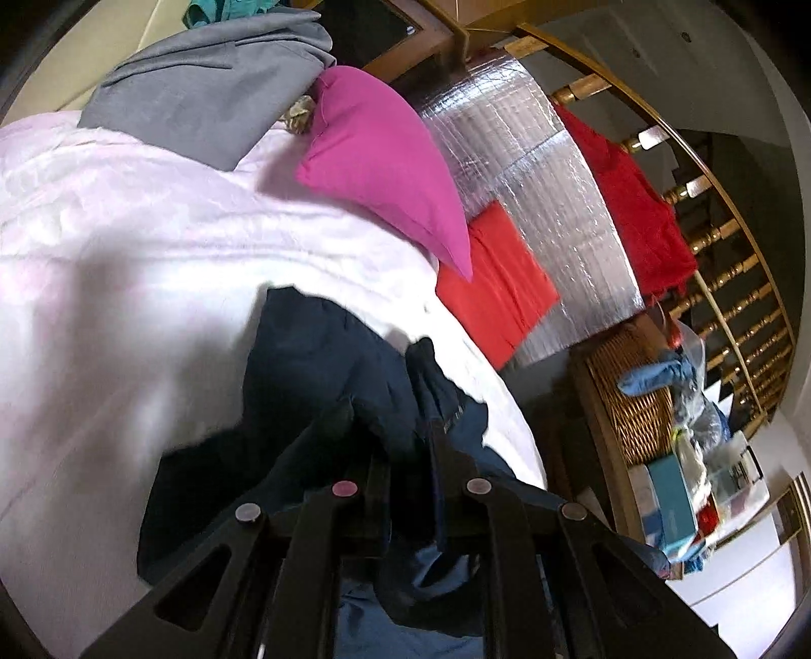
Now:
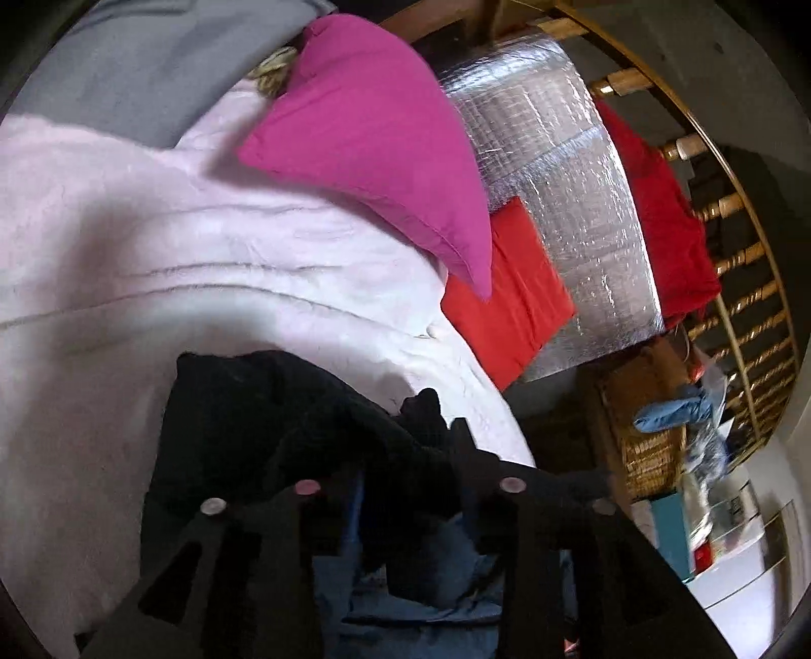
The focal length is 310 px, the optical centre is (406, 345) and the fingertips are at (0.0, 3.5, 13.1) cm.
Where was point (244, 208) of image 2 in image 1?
[288, 213]
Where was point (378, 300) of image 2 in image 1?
[383, 280]
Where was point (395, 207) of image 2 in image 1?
[394, 211]
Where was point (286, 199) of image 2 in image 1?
[316, 208]
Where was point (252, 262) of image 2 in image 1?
[299, 249]
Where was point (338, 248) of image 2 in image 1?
[353, 242]
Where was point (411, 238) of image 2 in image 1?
[407, 234]
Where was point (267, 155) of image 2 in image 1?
[311, 175]
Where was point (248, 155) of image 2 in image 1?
[297, 175]
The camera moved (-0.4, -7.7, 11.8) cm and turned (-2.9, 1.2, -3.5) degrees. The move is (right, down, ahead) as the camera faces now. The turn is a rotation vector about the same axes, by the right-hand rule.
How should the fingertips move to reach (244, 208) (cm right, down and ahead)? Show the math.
In image 1: (288, 213)
Lens distortion: too large to triangulate
Depth by eye ≈ 24.0 cm
Right of the camera ≈ -15.1 cm
Down from the camera ≈ -12.8 cm
Offset = (right, down, depth) − fingertips = (-15.1, -12.8, 24.0) − (0.0, 3.5, 13.1) = (-15.1, -16.3, 10.9) cm
Is that point where the fingertips would close? no
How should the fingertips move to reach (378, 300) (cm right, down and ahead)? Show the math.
In image 1: (383, 280)
Lens distortion: small
With the camera's turn undone = (383, 280) rotated by (2.9, -1.2, 3.5) degrees = (381, 262)
Shift in y = 262 − 300 = -38 px
Pixels from centre = 262 − 345 = -83 px
Depth = (focal length × move down − pixels from centre × move ahead) ÷ shift = (310 × (-7.7) − (-83) × 11.8) ÷ (-38) = (-2387 − (-979.4)) ÷ (-38) = -1407.6 ÷ (-38) = 37.0 cm
Right of the camera = (x − centre x) × depth ÷ focal length = (378 − 406) × 37.0 ÷ 310 = -3.3 cm
Down from the camera = (y − centre y) × depth ÷ focal length = (300 − 345) × 37.0 ÷ 310 = -5.4 cm
Offset = (right, down, depth) − fingertips = (-3.3, -5.4, 37.0) − (0.0, 3.5, 13.1) = (-3.3, -8.9, 23.9) cm
Is that point where the fingertips would close? no
